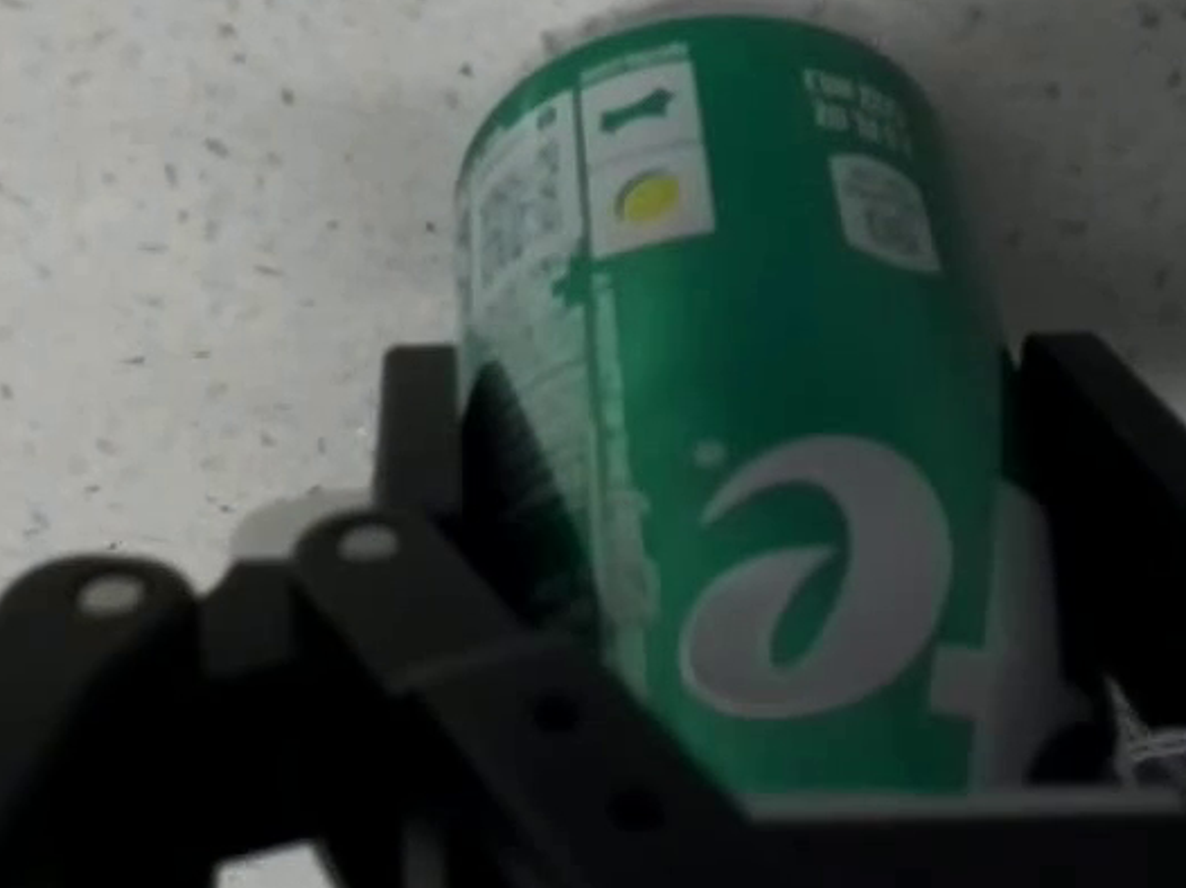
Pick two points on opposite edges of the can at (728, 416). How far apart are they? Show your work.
Real size ≈ 4.4 cm
Endpoints: (526, 445), (1001, 379)
Size in the image = sqrt((1001 - 526)^2 + (445 - 379)^2) = 480 px
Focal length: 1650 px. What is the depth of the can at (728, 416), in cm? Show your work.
Distance from the camera = focal length * real size / size in the image = 1650 * 4.4 / 480 = 15.1 cm
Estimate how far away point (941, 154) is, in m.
0.174
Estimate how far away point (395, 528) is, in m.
0.126
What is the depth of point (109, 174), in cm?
20.6
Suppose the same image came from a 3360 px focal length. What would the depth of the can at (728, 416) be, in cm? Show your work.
Distance from the camera = focal length * real size / size in the image = 3360 * 4.4 / 480 = 30.8 cm
